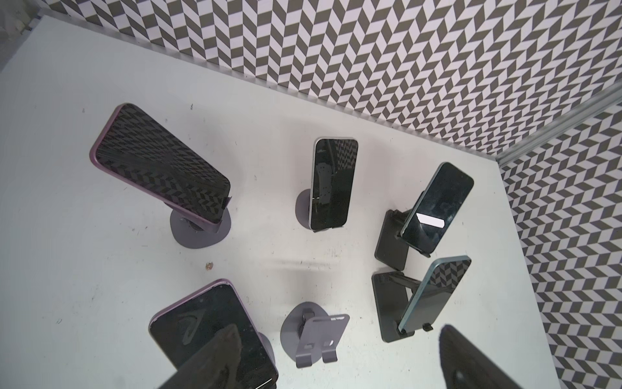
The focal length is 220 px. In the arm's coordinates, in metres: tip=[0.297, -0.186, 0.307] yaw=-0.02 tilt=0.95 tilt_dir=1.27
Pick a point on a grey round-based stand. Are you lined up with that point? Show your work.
Grey round-based stand: at (195, 235)
Going straight down, the gripper lands at: (261, 319)
Error right in the picture: about -0.117 m
Error up in the picture: about 0.115 m
Picture right, in the arm's axes = (cos(yaw), sin(yaw)) = (cos(-0.02), sin(-0.02)) = (1.000, -0.020)
Picture up, in the arm's axes = (-sin(yaw), cos(yaw)) = (0.020, 1.000)
Move = error right * picture right + error up * picture up = -0.117 * (1.000, -0.020) + 0.115 * (0.020, 1.000) = (-0.115, 0.117) m
Target = tip + move = (0.297, -0.186) + (-0.115, 0.117) = (0.182, -0.069) m
Length of the move = sqrt((-0.115)^2 + 0.117^2) = 0.164 m
Lined up (within 0.02 m)? 0.164 >= 0.02, so no
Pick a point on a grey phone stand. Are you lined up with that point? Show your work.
Grey phone stand: at (312, 331)
Going straight down, the gripper lands at: (261, 319)
Error right in the picture: about 0.054 m
Error up in the picture: about -0.011 m
Picture right, in the arm's axes = (cos(yaw), sin(yaw)) = (cos(-0.02), sin(-0.02)) = (1.000, -0.020)
Picture up, in the arm's axes = (-sin(yaw), cos(yaw)) = (0.020, 1.000)
Move = error right * picture right + error up * picture up = 0.054 * (1.000, -0.020) + (-0.011) * (0.020, 1.000) = (0.054, -0.012) m
Target = tip + move = (0.297, -0.186) + (0.054, -0.012) = (0.351, -0.198) m
Length of the move = sqrt(0.054^2 + (-0.012)^2) = 0.055 m
Lined up (within 0.02 m)? 0.055 >= 0.02, so no
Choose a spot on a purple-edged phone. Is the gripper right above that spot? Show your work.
Purple-edged phone: at (137, 151)
Going straight down, the gripper lands at: (261, 319)
Error right in the picture: about -0.156 m
Error up in the picture: about 0.148 m
Picture right, in the arm's axes = (cos(yaw), sin(yaw)) = (cos(-0.02), sin(-0.02)) = (1.000, -0.020)
Picture up, in the arm's axes = (-sin(yaw), cos(yaw)) = (0.020, 1.000)
Move = error right * picture right + error up * picture up = -0.156 * (1.000, -0.020) + 0.148 * (0.020, 1.000) = (-0.153, 0.151) m
Target = tip + move = (0.297, -0.186) + (-0.153, 0.151) = (0.144, -0.035) m
Length of the move = sqrt((-0.153)^2 + 0.151^2) = 0.215 m
Lined up (within 0.02 m)? 0.215 >= 0.02, so no
